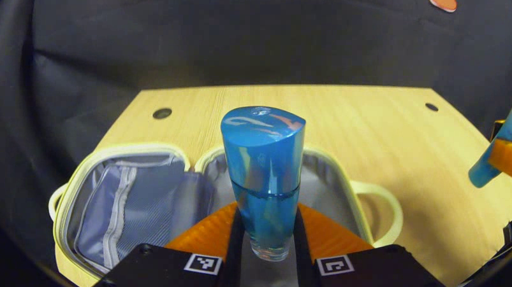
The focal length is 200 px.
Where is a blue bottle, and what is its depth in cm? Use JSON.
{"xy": [263, 178], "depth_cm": 8.4}
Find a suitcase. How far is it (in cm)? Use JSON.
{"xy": [130, 200], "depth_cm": 25.6}
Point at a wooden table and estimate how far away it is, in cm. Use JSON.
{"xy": [372, 137], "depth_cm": 45.8}
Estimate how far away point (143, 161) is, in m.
0.32
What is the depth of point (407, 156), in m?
0.40
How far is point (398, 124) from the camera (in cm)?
49.8
